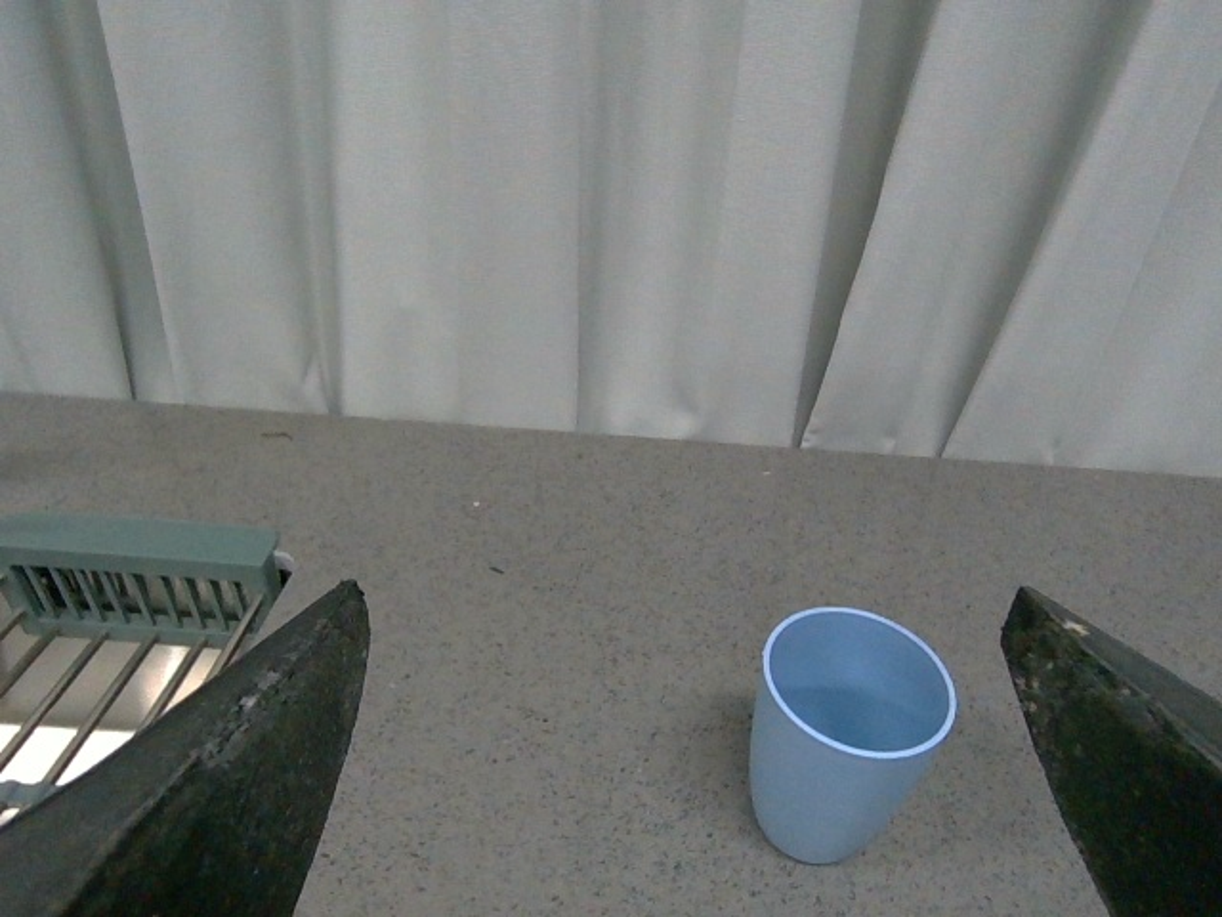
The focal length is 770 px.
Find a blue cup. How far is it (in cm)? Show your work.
Location: (854, 702)
Opposite edges: (830, 862), (871, 613)
Size in the image = √((871 − 830)² + (862 − 613)²) = 252 px
Physical size ≈ 11.4 cm
Distance from the camera = focal length × physical size ÷ size in the image = 770 × 11.4 ÷ 252 = 34.8 cm
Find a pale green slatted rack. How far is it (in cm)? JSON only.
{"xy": [146, 583], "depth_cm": 48.2}
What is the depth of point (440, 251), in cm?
58.1
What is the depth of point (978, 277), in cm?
58.2
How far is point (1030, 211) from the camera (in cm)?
55.2
